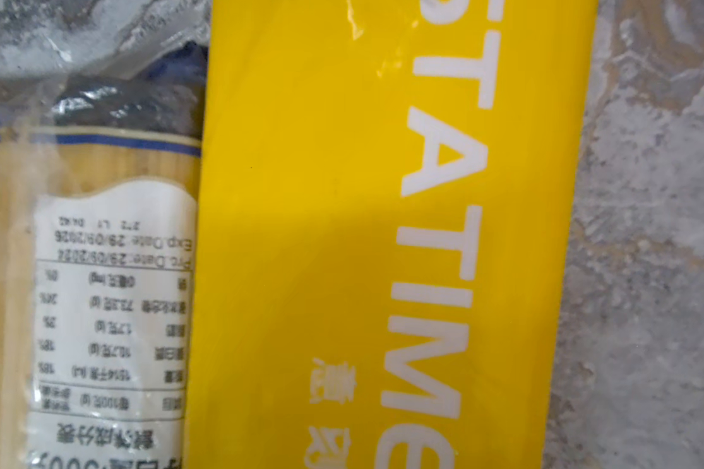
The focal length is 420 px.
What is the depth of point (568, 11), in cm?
7.9
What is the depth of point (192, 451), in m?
0.099
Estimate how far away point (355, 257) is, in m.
0.084
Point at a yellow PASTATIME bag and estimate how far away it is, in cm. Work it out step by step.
Location: (404, 28)
Endpoints: (200, 220), (565, 246)
Span in pixels = sqrt((565 - 200)^2 + (246 - 220)^2) = 366 px
Physical span ≈ 7.7 cm
Depth = focal length * physical span / span in pixels = 420 * 7.7 / 366 = 8.8 cm
